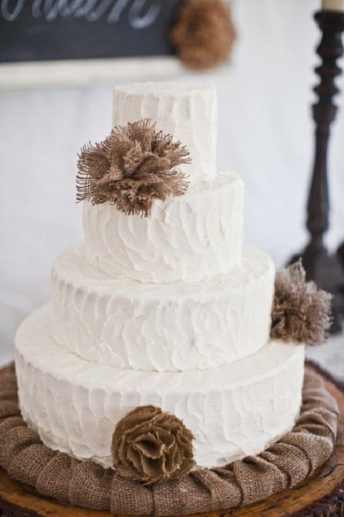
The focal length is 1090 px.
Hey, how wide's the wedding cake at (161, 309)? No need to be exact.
1 ft
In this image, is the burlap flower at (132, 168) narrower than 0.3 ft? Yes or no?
No
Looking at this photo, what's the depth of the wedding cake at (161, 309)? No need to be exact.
4 ft
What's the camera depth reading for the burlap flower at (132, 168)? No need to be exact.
4 ft
